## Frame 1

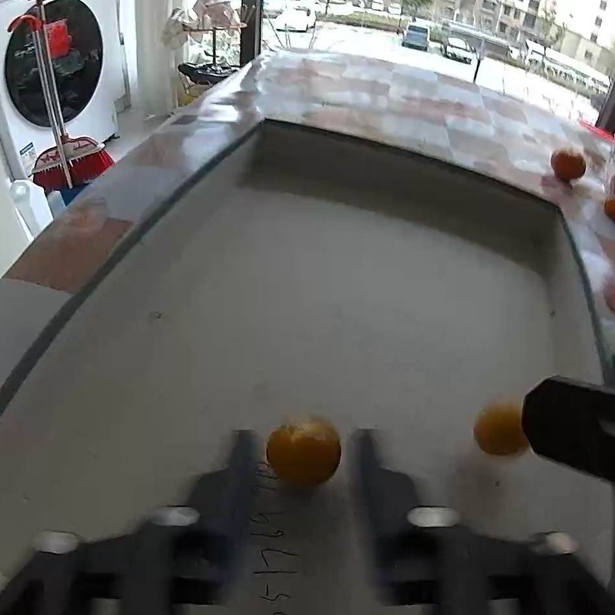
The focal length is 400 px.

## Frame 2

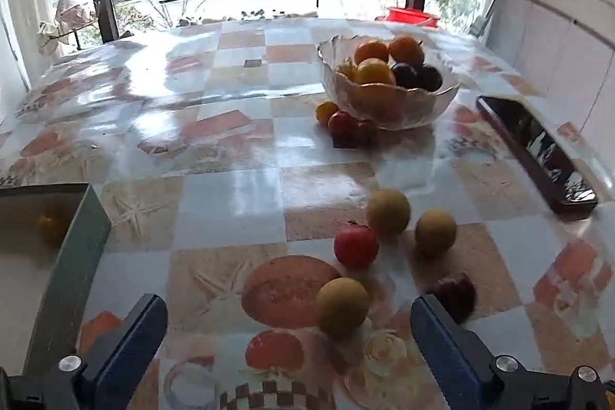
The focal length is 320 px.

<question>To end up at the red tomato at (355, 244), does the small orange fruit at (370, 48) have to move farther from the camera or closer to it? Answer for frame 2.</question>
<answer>Closer</answer>
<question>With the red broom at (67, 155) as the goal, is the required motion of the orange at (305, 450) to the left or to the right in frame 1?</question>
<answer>Left</answer>
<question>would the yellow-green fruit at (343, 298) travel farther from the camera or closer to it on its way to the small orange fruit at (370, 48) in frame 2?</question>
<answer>Farther</answer>
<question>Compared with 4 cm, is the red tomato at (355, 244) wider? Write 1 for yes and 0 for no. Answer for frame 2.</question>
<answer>0</answer>
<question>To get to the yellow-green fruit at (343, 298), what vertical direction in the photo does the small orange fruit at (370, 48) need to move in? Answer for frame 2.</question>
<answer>Down</answer>
